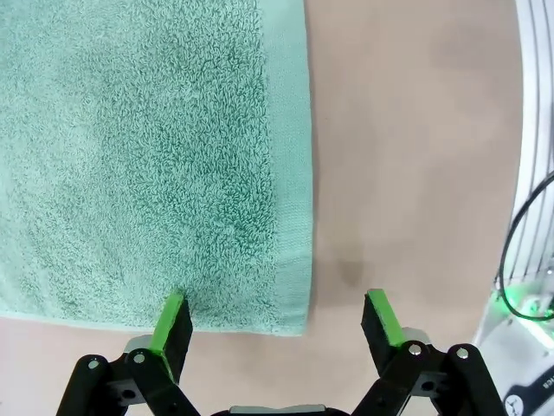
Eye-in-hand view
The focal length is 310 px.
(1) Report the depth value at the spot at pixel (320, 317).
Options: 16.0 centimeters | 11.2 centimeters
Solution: 16.0 centimeters
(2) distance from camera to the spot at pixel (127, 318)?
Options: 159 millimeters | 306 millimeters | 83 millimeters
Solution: 159 millimeters
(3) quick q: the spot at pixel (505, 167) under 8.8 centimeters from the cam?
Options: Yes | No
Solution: No
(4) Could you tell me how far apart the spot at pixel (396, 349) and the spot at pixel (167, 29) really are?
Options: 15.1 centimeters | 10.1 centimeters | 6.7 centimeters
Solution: 15.1 centimeters
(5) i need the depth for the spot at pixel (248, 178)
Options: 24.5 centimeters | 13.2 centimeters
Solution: 13.2 centimeters
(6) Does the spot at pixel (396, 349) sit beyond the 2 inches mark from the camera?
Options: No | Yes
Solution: Yes
